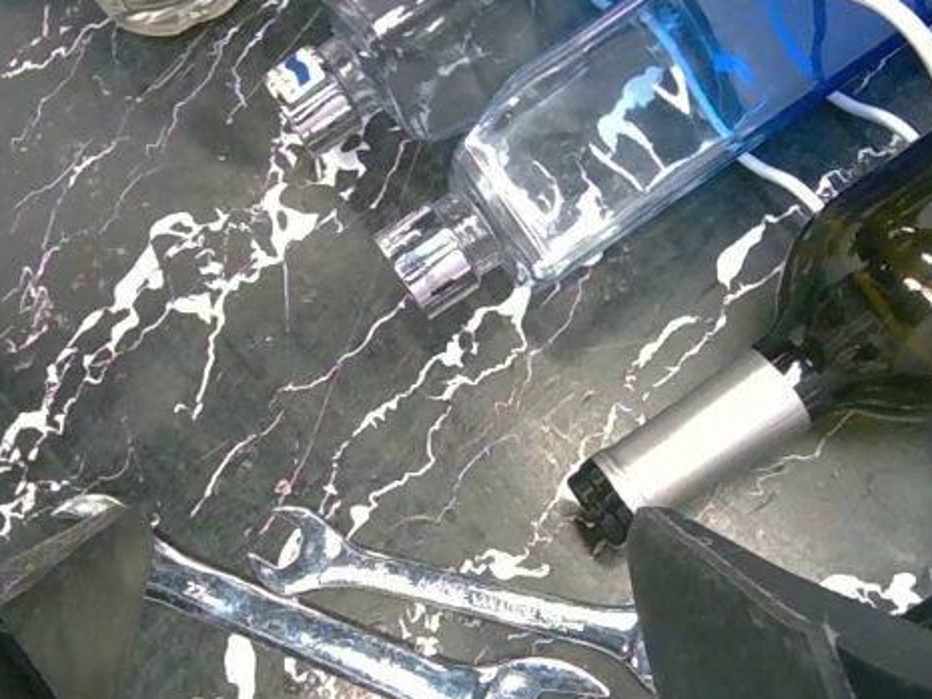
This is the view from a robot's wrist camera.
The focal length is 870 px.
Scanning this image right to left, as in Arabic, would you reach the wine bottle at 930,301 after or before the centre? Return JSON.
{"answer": "before"}
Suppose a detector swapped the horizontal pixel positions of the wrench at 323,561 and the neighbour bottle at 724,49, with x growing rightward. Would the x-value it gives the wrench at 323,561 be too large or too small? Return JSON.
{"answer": "too large"}
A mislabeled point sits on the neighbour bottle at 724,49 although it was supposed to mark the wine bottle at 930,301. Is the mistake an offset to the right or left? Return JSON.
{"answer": "left"}
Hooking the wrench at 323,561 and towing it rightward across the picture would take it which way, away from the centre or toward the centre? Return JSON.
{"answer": "toward the centre"}
